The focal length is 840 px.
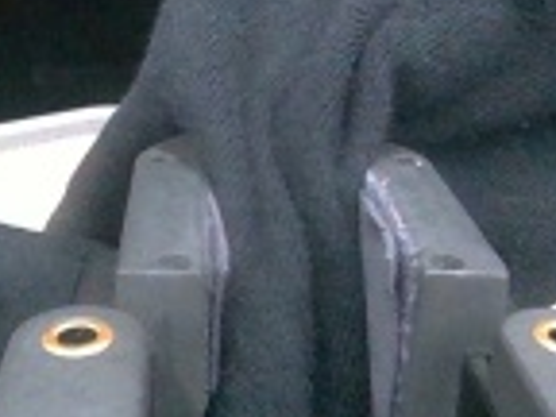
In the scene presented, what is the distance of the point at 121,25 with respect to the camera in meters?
1.141

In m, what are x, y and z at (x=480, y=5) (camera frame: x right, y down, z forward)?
(0.023, -0.024, 0.100)

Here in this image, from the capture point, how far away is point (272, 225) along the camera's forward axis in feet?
0.314

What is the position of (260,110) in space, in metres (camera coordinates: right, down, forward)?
(-0.002, -0.012, 0.105)

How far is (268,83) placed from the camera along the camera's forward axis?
0.349ft

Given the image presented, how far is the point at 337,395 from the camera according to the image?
0.094 m

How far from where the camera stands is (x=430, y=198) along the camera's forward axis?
0.091 m

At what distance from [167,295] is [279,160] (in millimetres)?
27

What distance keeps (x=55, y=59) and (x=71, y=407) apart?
111.0cm

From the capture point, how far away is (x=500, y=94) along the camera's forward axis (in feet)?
0.344

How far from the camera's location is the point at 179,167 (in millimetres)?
103

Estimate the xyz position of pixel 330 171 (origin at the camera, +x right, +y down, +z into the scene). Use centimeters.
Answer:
(0.6, -0.4, 9.7)

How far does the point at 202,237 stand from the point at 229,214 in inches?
0.40

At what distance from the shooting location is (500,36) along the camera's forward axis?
0.328ft

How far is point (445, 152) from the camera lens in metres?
0.111
